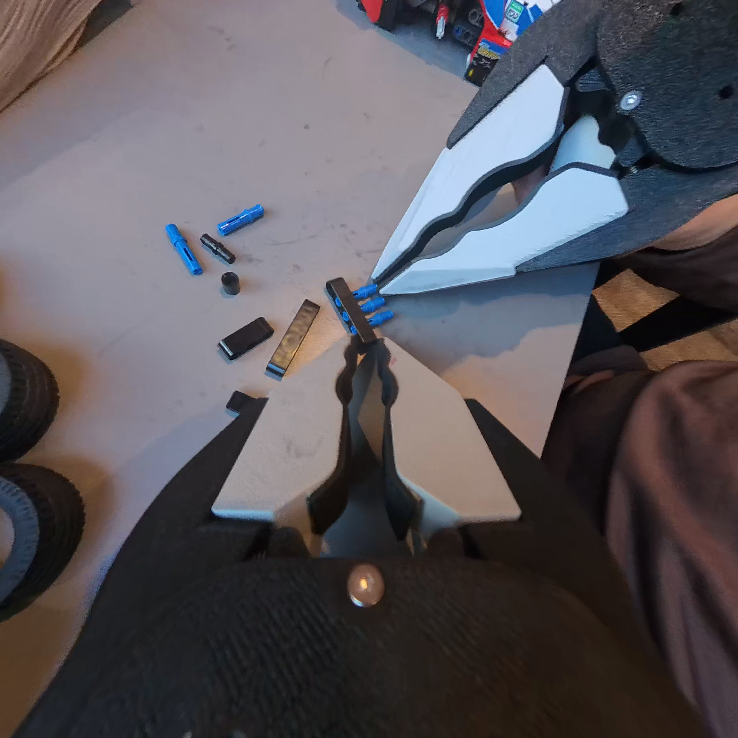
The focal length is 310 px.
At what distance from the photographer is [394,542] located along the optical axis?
13.8 centimetres

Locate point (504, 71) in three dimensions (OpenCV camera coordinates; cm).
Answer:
(5.2, -11.5, 11.9)

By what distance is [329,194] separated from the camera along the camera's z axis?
0.565ft

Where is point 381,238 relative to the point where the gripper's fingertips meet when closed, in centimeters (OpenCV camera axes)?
(0.8, -5.9, 2.3)

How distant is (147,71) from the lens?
0.16 m

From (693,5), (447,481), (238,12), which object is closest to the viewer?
(447,481)

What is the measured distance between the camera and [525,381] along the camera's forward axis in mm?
181

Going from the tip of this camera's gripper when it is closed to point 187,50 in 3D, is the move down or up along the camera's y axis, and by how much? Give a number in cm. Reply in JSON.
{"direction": "up", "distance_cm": 15.7}

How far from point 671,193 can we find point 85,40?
0.27 metres

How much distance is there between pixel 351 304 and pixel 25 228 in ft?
0.44

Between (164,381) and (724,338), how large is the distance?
2.16 metres

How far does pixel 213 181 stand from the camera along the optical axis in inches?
6.05

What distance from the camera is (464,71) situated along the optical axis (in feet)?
0.77

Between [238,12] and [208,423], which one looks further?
[238,12]

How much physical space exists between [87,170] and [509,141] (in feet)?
0.59

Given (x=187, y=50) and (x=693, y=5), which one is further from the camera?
(x=187, y=50)

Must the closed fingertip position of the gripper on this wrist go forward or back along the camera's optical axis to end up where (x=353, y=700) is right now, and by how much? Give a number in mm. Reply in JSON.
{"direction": "back", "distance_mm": 113}

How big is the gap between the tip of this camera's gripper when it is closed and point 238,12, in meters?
0.21

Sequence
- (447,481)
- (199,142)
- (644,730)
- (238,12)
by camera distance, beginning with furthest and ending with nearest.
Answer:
(238,12)
(199,142)
(447,481)
(644,730)

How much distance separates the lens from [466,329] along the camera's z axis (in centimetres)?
17.8

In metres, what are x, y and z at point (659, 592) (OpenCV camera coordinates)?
(0.155, 0.119, 0.165)

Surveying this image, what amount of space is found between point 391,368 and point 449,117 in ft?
0.70

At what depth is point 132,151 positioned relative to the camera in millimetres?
145

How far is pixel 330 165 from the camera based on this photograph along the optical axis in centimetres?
17.7

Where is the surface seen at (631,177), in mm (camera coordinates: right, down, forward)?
(93, -68, 109)

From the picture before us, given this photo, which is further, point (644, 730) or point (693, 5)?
point (693, 5)

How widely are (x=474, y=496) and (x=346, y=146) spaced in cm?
20.1
